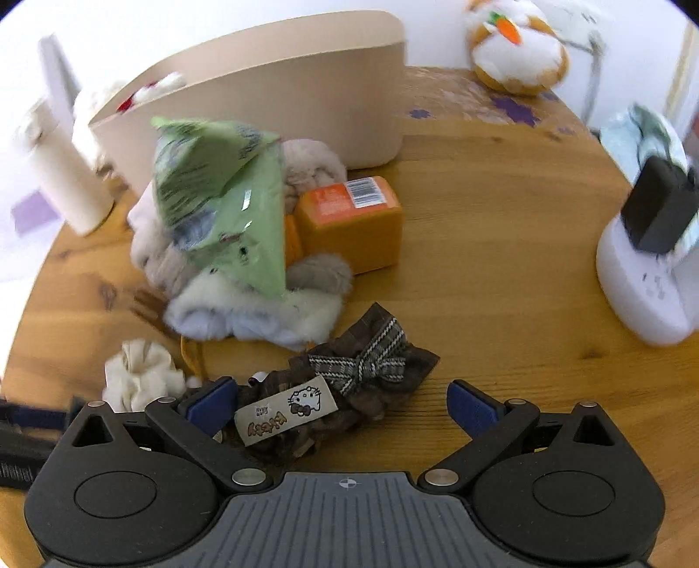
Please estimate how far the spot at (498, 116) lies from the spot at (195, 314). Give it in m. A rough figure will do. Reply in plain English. Around 0.37 meters, point to point.
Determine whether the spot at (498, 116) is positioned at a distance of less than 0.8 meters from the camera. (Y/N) Y
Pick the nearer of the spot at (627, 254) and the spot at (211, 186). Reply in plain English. The spot at (211, 186) is nearer the lens.
